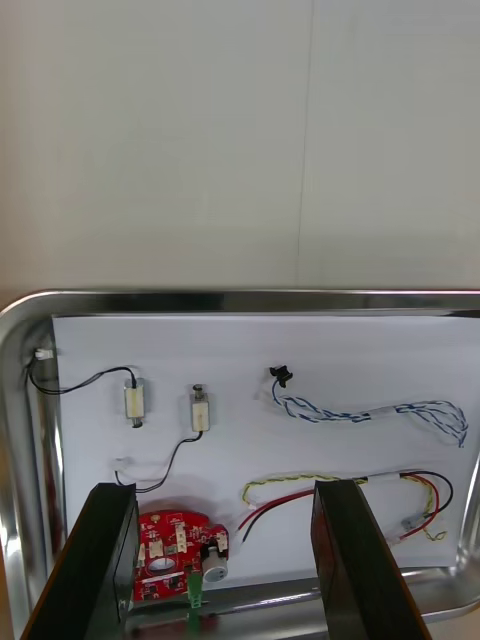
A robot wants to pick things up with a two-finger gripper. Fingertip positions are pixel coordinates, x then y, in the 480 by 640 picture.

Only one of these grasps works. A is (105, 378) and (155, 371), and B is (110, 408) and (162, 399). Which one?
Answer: B

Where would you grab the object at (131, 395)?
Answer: [[106, 406], [164, 399]]

